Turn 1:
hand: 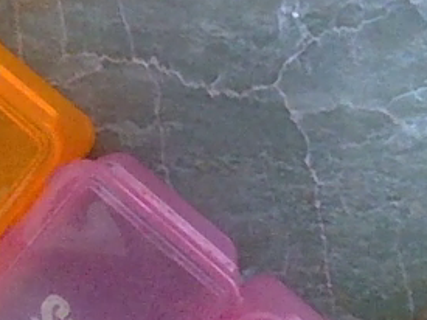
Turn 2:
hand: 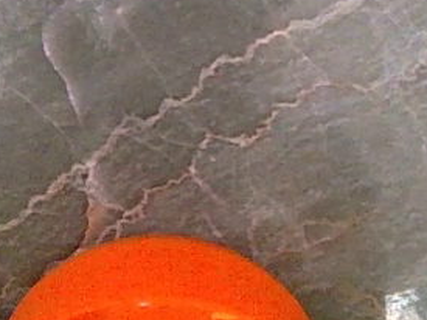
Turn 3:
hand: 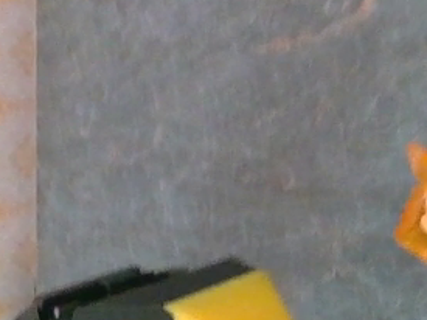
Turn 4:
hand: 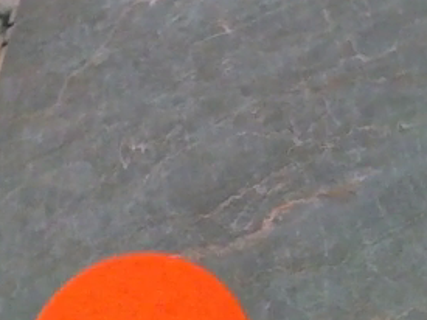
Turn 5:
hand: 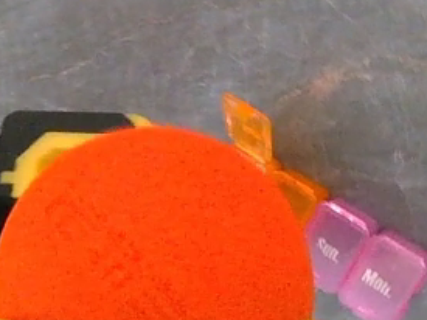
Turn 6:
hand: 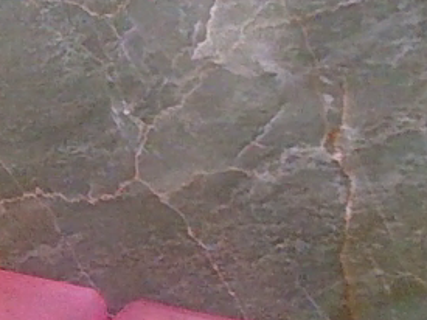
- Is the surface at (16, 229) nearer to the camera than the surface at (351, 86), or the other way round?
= surface at (351, 86)
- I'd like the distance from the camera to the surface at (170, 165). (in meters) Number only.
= 0.099
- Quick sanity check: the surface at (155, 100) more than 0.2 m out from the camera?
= nope
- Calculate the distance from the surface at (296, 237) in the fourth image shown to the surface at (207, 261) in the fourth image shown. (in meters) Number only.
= 0.082
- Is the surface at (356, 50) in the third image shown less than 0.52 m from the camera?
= yep
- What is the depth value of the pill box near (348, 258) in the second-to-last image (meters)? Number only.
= 0.293
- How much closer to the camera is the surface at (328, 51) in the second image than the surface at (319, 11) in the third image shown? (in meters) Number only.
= 0.327
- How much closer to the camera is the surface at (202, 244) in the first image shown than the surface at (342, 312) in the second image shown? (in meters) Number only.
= 0.022
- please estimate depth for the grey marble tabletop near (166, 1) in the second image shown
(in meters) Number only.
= 0.080
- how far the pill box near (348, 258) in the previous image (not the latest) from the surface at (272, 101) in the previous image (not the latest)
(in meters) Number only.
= 0.091
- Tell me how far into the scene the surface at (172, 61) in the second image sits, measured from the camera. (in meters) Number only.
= 0.083
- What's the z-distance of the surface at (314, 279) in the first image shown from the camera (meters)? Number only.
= 0.097
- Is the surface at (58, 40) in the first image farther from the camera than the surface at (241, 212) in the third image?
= nope
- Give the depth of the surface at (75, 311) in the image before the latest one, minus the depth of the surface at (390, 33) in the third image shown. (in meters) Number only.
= -0.293
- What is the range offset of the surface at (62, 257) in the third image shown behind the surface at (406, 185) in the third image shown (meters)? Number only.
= 0.336
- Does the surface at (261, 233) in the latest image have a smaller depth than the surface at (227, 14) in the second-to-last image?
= yep
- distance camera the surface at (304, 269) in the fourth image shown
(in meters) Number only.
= 0.449
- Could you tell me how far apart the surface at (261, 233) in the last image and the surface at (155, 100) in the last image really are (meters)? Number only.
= 0.027
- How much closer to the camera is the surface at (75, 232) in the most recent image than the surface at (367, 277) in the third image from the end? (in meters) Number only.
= 0.315
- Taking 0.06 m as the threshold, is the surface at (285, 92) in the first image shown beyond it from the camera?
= yep
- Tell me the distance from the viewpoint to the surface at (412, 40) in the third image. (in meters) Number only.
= 0.365
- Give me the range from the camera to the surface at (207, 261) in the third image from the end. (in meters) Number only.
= 0.502
